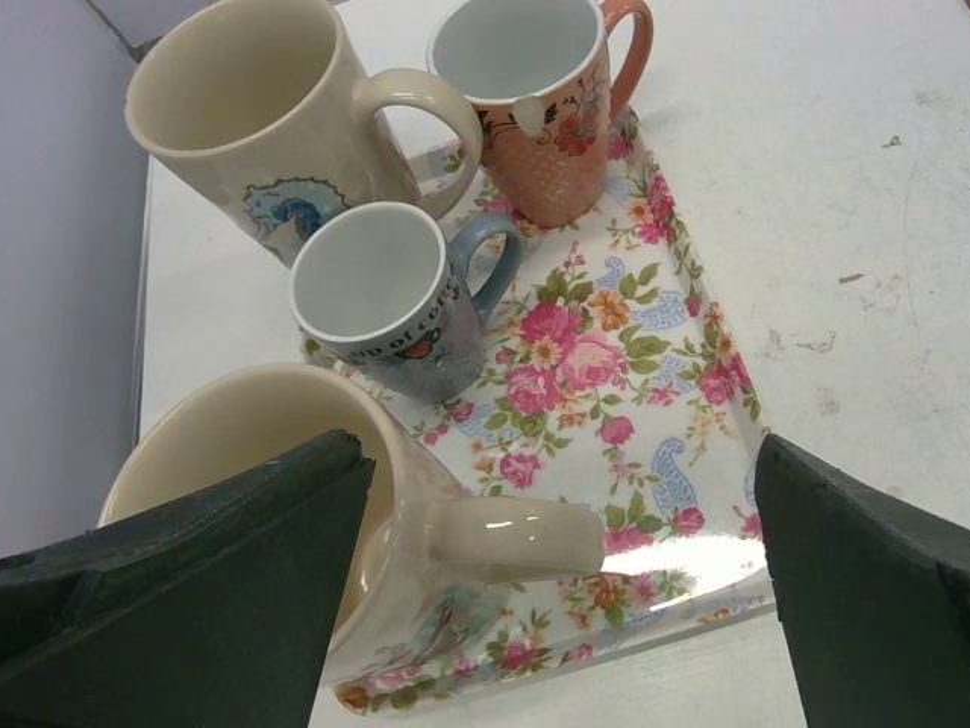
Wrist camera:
Seen from the wrist camera, is moving the light blue cup near (355,276) toward the floral tray near (605,420) a move to the right or to the left?
Right
Along the horizontal axis of the image, is the salmon-pink cup near (516,49) left or right of the light blue cup near (355,276)?
Right
Toward the light blue cup near (355,276) in the image: is the salmon-pink cup near (516,49) moved up or down?
Down
From what you can see on screen, is the floral tray near (605,420) up or down from the salmon-pink cup near (516,49)?
Down
